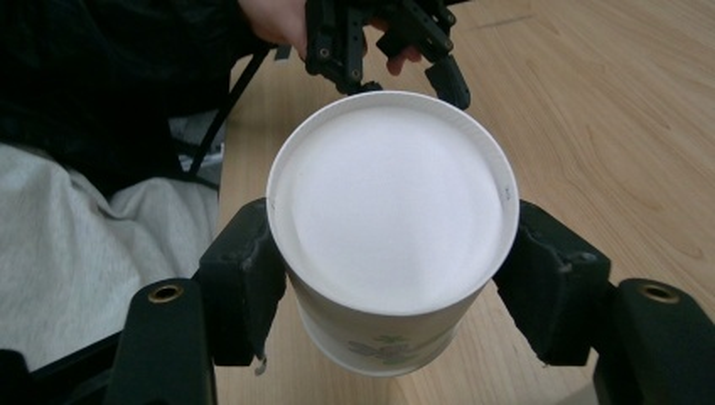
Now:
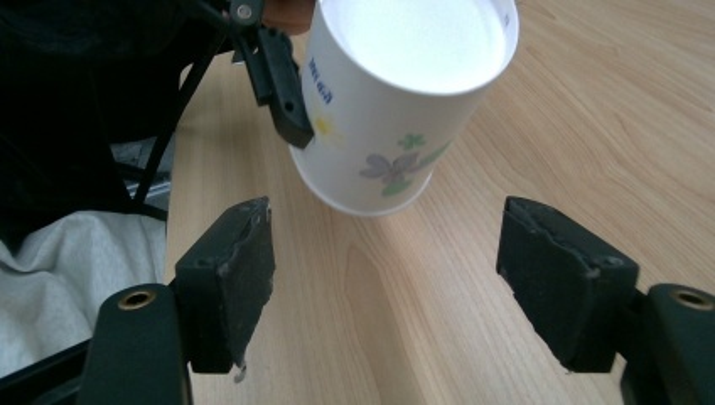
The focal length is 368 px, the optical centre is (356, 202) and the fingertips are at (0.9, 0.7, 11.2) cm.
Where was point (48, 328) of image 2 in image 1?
[140, 257]
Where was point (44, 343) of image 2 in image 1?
[140, 265]
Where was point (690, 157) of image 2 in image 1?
[638, 167]
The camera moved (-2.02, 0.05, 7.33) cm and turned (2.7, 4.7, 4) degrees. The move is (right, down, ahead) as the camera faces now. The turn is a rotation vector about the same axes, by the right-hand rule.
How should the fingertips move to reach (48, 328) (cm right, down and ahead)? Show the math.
Match in image 1: (140, 257)
Lens distortion: small
With the camera's turn undone = (140, 257) rotated by (-2.7, -4.7, -4) degrees = (100, 295)
Shift in x = 100 - 48 = 52 px
Pixels from centre = 100 - 356 = -256 px
Depth = (focal length * move right - pixels from centre * move ahead) / shift = (368 * (-2.02) - (-256) * 7.33) / 52 = (-743.36 - (-1876.48)) / 52 = 1133.12 / 52 = 21.8 cm
Right of the camera ~ -18.5 cm
Down from the camera ~ 7.6 cm
From the fingertips = (right, down, depth) - fingertips = (-18.5, 7.6, 21.8) - (0.9, 0.7, 11.2) = (-19.4, 6.9, 10.6) cm
If I closed now, would that point be between the fingertips? no
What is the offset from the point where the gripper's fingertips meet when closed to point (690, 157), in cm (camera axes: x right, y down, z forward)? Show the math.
Match in image 1: (638, 167)
Lens distortion: small
With the camera's turn undone = (638, 167) rotated by (-2.7, -4.7, -4) degrees = (589, 169)
Shift in x = 589 - 690 = -101 px
Pixels from centre = 589 - 356 = 233 px
Depth = (focal length * move right - pixels from centre * move ahead) / shift = (368 * (-2.02) - 233 * 7.33) / (-101) = (-743.36 - 1707.89) / (-101) = -2451.25 / (-101) = 24.3 cm
Right of the camera ~ 22.3 cm
Down from the camera ~ -3.0 cm
From the fingertips = (right, down, depth) - fingertips = (22.3, -3.0, 24.3) - (0.9, 0.7, 11.2) = (21.4, -3.7, 13.1) cm
If I closed now, would that point be between the fingertips? no
